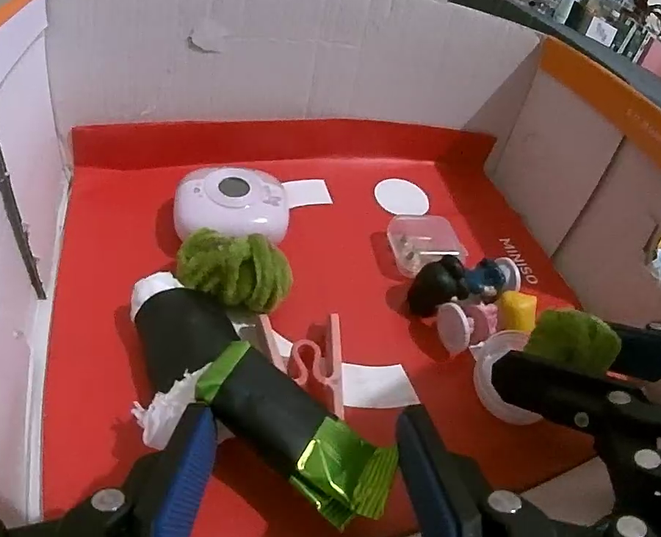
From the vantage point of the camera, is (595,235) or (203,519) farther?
(595,235)

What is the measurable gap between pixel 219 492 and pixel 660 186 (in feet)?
0.77

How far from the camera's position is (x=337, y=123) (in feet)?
0.80

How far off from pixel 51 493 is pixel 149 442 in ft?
0.14

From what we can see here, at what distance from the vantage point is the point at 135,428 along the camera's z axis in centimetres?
13.0

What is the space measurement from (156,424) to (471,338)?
12.5 cm

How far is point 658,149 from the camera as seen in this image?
17.4 centimetres

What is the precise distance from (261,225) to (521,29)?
0.20 m

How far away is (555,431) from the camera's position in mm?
160

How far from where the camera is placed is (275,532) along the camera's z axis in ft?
0.38

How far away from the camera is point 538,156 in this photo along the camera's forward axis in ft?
0.84

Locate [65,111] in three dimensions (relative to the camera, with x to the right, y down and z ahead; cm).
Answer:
(-12.5, -7.8, 17.9)

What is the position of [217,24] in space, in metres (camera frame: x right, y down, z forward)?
(-0.051, -0.115, 0.185)

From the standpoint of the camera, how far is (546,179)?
253 mm

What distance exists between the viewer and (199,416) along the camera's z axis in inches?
4.07

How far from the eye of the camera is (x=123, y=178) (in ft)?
0.69

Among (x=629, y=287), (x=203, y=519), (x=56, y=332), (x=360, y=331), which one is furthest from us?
(x=629, y=287)

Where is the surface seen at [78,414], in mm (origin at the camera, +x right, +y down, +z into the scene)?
(-84, 48, 128)

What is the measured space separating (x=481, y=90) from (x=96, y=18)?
8.58 inches

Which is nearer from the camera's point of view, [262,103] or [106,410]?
[106,410]

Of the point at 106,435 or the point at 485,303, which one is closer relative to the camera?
the point at 106,435

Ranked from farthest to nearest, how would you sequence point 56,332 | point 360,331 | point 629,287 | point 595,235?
point 595,235 → point 629,287 → point 360,331 → point 56,332

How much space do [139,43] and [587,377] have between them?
22.0 centimetres
